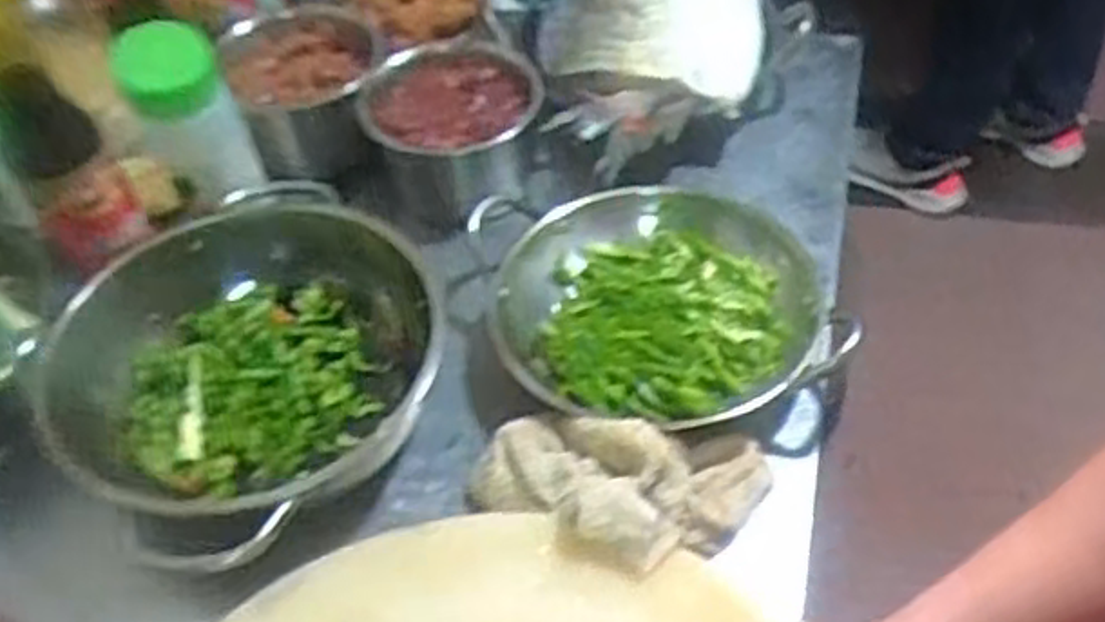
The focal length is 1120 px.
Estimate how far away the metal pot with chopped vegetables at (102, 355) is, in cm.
72.2
